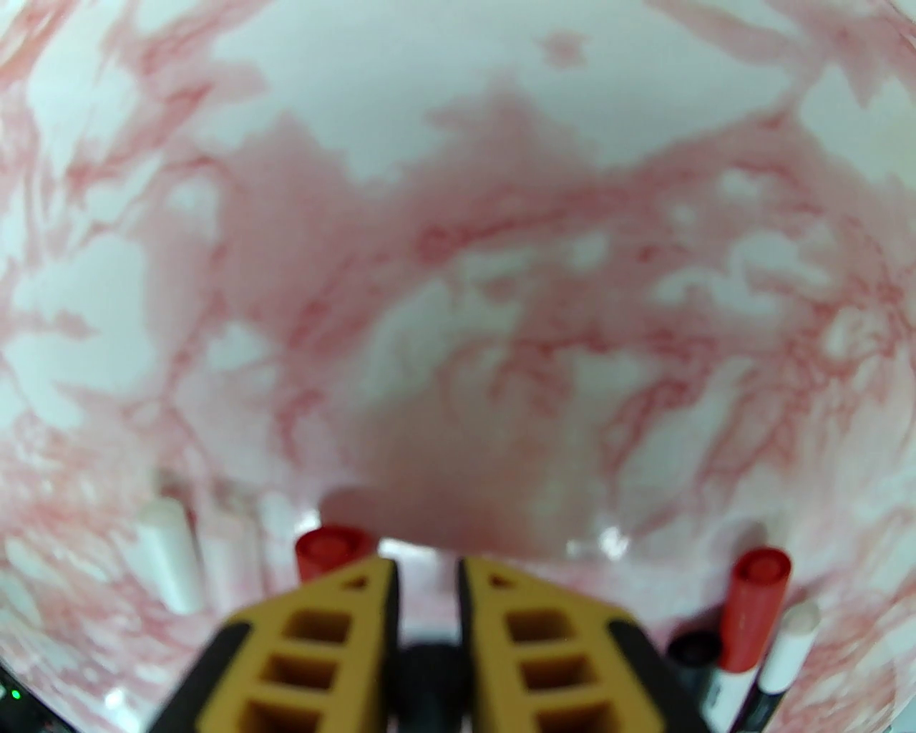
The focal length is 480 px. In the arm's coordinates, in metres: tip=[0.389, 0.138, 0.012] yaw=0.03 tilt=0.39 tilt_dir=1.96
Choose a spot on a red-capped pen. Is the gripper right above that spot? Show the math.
Red-capped pen: pixel (756, 608)
Spot straight below the gripper: (440, 582)
Error right in the image ~ 0.079 m
Error up in the image ~ -0.015 m
Image right, in the arm's axes = (cos(yaw), sin(yaw)) = (cos(0.03), sin(0.03)) = (1.000, 0.030)
Image up, in the arm's axes = (-sin(yaw), cos(yaw)) = (-0.030, 1.000)
Move = error right * image right + error up * image up = 0.079 * (1.000, 0.030) + (-0.015) * (-0.030, 1.000) = (0.079, -0.013) m
Goal = tip + move = (0.389, 0.138) + (0.079, -0.013) = (0.468, 0.125) m
Distance to move = sqrt(0.079**2 + (-0.013)**2) = 0.080 m
Lined up (within 0.02 m)? 0.080 >= 0.02, so no
